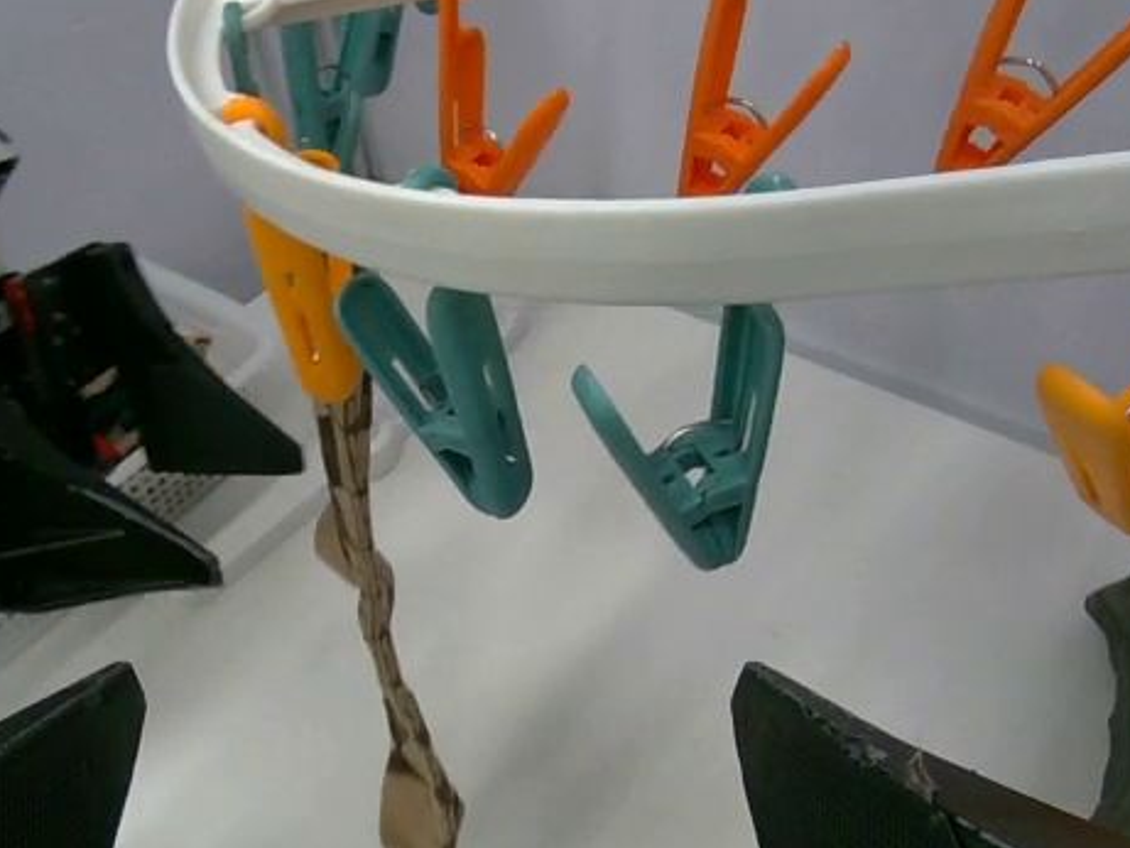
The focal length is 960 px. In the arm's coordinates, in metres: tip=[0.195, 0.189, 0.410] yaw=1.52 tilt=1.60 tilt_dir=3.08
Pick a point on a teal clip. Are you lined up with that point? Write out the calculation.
Teal clip: at (694, 481)
Where the gripper would land, going straight down: below the image
Offset right in the image: about 0.048 m
Offset up in the image: about 0.045 m
Image right, in the arm's axes = (cos(yaw), sin(yaw)) = (cos(1.52), sin(1.52)) = (0.051, 0.999)
Image up, in the arm's axes = (-sin(yaw), cos(yaw)) = (-0.999, 0.051)
Move = offset right * image right + offset up * image up = 0.048 * (0.051, 0.999) + 0.045 * (-0.999, 0.051) = (-0.043, 0.050) m
New position = tip + move = (0.195, 0.189) + (-0.043, 0.050) = (0.152, 0.239) m
Distance to move = sqrt((-0.043)^2 + 0.050^2) = 0.066 m
Lined up (within 0.02 m)? 0.066 >= 0.02, so no
